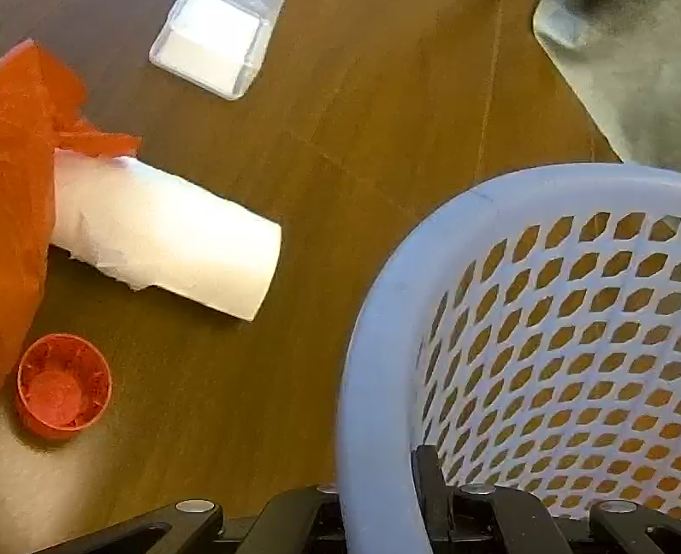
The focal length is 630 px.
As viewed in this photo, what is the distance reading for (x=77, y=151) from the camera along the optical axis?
0.723 ft

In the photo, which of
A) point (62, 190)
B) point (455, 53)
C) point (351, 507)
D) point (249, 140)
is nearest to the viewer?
point (351, 507)

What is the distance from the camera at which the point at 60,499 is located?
0.667ft

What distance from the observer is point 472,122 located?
44.3 centimetres

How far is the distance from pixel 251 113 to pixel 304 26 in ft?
0.299

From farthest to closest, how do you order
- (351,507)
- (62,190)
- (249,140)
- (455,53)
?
1. (455,53)
2. (249,140)
3. (62,190)
4. (351,507)

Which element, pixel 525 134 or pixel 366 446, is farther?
pixel 525 134

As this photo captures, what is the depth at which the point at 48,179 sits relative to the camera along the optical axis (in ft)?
0.619

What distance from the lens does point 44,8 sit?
0.884 feet

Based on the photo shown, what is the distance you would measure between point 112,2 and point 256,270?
0.169 m

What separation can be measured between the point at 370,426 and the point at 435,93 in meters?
0.376

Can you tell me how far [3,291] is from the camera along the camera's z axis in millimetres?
171

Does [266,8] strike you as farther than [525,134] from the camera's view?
No

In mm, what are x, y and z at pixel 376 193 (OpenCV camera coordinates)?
(20, -47, 355)

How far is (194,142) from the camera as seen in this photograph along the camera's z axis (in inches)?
11.65

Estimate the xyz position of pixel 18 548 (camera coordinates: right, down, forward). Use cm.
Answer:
(-11.6, 9.4, 18.8)

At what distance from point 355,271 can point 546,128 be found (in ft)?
0.908

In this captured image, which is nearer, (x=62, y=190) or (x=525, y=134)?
(x=62, y=190)

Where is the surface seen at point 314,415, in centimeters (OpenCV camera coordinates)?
(-1.2, 6.1, 27.7)

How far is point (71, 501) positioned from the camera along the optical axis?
20.6cm

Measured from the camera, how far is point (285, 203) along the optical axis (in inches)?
12.37

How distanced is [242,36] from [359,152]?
0.095 metres

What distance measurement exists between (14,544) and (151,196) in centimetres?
14.3
